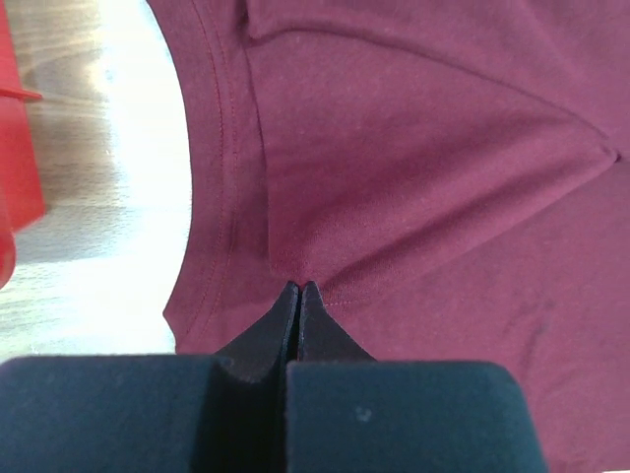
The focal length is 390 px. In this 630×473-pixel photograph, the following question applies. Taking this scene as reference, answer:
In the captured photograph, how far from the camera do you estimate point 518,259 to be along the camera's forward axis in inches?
9.98

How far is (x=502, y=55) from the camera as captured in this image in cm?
21.5

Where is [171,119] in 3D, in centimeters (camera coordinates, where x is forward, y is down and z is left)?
(19.5, -6.2, 7.4)

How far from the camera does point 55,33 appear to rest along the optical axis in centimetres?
17.6

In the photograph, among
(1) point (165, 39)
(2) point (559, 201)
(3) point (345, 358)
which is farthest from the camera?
(2) point (559, 201)

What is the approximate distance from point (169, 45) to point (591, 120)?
9.58 inches

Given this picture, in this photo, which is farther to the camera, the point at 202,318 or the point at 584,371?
the point at 584,371

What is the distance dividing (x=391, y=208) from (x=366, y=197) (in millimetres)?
16

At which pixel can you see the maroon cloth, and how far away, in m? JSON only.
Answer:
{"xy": [413, 168], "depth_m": 0.224}

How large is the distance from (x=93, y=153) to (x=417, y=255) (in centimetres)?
18.6

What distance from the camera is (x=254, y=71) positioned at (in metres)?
0.197

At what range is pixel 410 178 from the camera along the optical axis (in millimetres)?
224

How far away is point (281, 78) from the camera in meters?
0.200

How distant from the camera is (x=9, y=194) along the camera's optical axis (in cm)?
15.5

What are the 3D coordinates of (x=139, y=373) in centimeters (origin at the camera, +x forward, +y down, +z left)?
(3.3, 1.1, 1.5)

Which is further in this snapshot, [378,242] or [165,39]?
[378,242]

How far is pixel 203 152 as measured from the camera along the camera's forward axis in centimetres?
20.0

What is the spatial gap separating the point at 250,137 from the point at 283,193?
3.5cm
